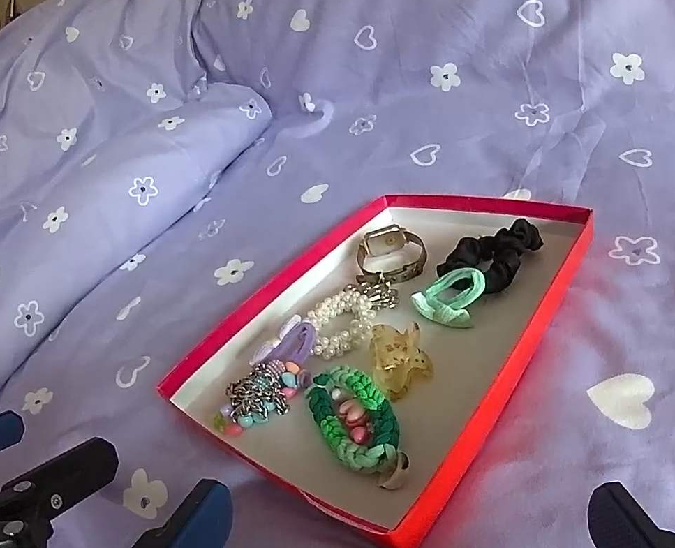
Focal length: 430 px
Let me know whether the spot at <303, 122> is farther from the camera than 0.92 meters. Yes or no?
No
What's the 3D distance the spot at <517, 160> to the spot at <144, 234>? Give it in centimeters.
About 51.6 centimeters
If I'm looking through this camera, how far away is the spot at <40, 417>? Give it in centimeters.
About 35.2 centimeters
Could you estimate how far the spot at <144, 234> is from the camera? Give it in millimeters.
About 610 millimeters
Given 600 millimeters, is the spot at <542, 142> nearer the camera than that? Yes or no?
Yes
